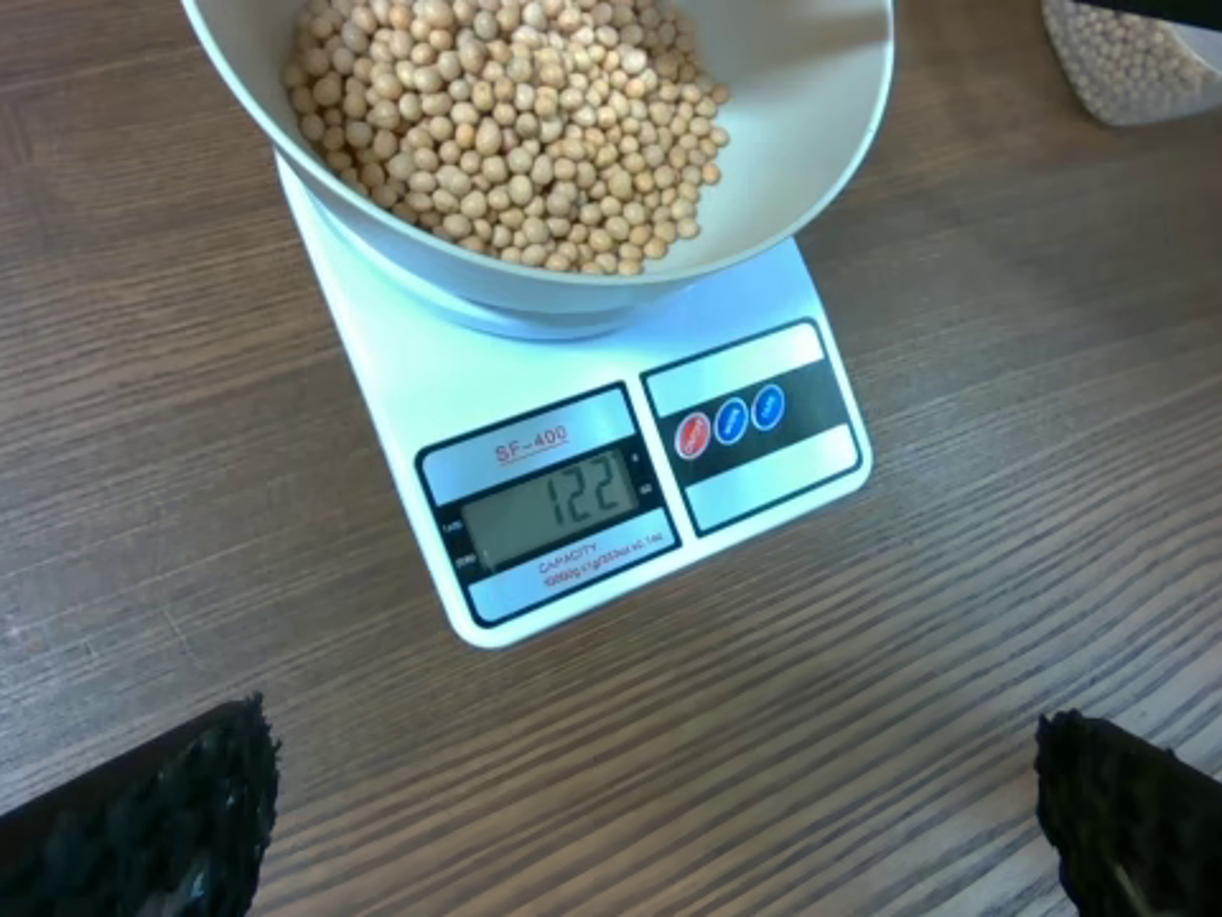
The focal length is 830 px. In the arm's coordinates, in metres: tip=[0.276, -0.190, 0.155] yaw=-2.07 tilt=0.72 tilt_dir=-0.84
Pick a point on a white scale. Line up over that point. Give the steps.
White scale: pixel (604, 447)
Going straight down, the gripper lands at: (519, 683)
Offset right in the image ≈ 0.020 m
Offset up in the image ≈ 0.071 m
Image right, in the arm's axes = (cos(yaw), sin(yaw)) = (cos(-2.07), sin(-2.07)) = (-0.479, -0.878)
Image up, in the arm's axes = (-sin(yaw), cos(yaw)) = (0.878, -0.479)
Move = offset right × image right + offset up × image up = 0.020 × (-0.479, -0.878) + 0.071 × (0.878, -0.479) = (0.053, -0.052) m
New position = tip + move = (0.276, -0.190) + (0.053, -0.052) = (0.329, -0.242) m
Length of the move = √(0.053² + (-0.052)²) = 0.074 m
Already lined up (within 0.02 m)? 0.074 ≥ 0.02, so no
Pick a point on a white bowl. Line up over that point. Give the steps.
White bowl: pixel (803, 52)
Going straight down, the gripper lands at: (519, 683)
Offset right in the image ≈ 0.065 m
Offset up in the image ≈ 0.180 m
Image right, in the arm's axes = (cos(yaw), sin(yaw)) = (cos(-2.07), sin(-2.07)) = (-0.479, -0.878)
Image up, in the arm's axes = (-sin(yaw), cos(yaw)) = (0.878, -0.479)
Move = offset right × image right + offset up × image up = 0.065 × (-0.479, -0.878) + 0.180 × (0.878, -0.479) = (0.127, -0.143) m
New position = tip + move = (0.276, -0.190) + (0.127, -0.143) = (0.403, -0.333) m
Length of the move = √(0.127² + (-0.143)²) = 0.191 m
Already lined up (within 0.02 m)? 0.191 ≥ 0.02, so no
